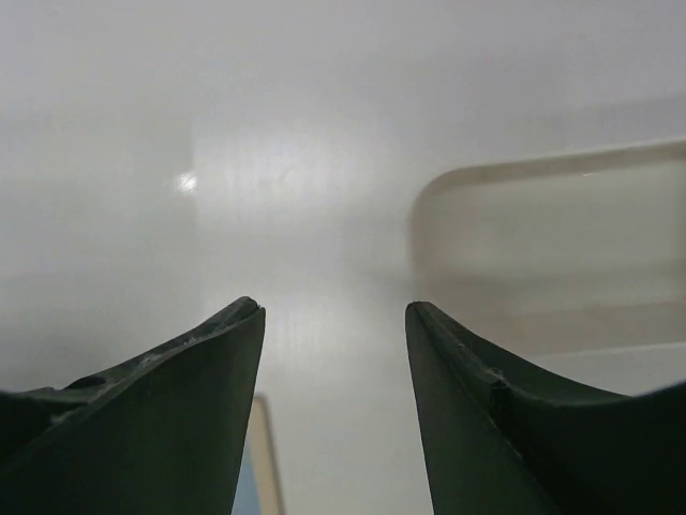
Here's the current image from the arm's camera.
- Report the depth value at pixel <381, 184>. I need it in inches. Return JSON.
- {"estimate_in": 11}
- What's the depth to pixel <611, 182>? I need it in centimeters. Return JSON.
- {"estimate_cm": 26}
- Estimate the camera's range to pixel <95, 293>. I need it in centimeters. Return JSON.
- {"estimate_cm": 32}
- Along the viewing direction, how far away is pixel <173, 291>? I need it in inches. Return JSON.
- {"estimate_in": 12}
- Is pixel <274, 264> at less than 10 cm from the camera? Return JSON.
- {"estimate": false}
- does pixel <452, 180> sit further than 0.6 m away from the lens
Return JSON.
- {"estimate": false}
